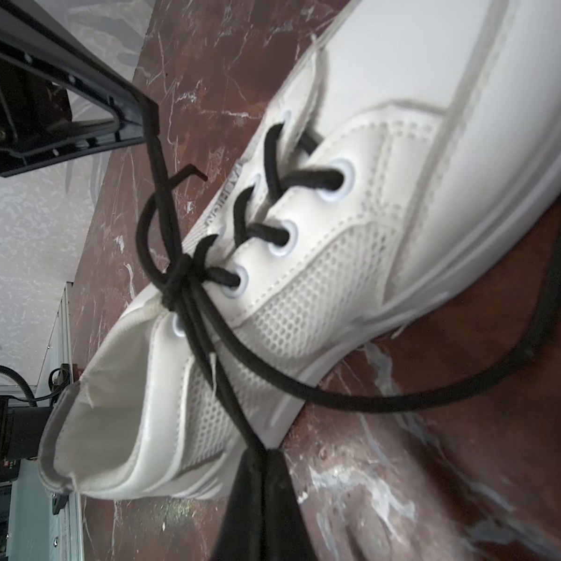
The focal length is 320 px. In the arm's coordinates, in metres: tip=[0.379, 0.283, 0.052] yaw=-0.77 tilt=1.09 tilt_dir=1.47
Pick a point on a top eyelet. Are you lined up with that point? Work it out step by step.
Top eyelet: at (330, 195)
Going straight down, the gripper lands at: (342, 446)
Gap right in the picture ≈ 0.043 m (as if seen from straight overhead; perspective puts the point's pixel left of the landing spot)
Gap up in the picture ≈ 0.061 m
Picture right, in the arm's axes = (cos(yaw), sin(yaw)) = (cos(-0.77), sin(-0.77)) = (0.718, -0.696)
Picture up, in the arm's axes = (-sin(yaw), cos(yaw)) = (0.696, 0.718)
Move = gap right × picture right + gap up × picture up = 0.043 × (0.718, -0.696) + 0.061 × (0.696, 0.718) = (0.073, 0.014) m
Target = tip + move = (0.379, 0.283) + (0.073, 0.014) = (0.452, 0.297) m
Distance to move = √(0.073² + 0.014²) = 0.074 m
Lined up (within 0.02 m)? 0.074 ≥ 0.02, so no
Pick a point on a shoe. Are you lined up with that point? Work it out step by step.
Shoe: at (439, 113)
Going straight down, the gripper lands at: (342, 446)
Gap right in the picture ≈ 0.065 m
Gap up in the picture ≈ 0.072 m
Picture right, in the arm's axes = (cos(yaw), sin(yaw)) = (cos(-0.77), sin(-0.77)) = (0.718, -0.696)
Picture up, in the arm's axes = (-sin(yaw), cos(yaw)) = (0.696, 0.718)
Move = gap right × picture right + gap up × picture up = 0.065 × (0.718, -0.696) + 0.072 × (0.696, 0.718) = (0.097, 0.006) m
Target = tip + move = (0.379, 0.283) + (0.097, 0.006) = (0.476, 0.289) m
Distance to move = √(0.097² + 0.006²) = 0.097 m
Lined up (within 0.02 m)? 0.097 ≥ 0.02, so no
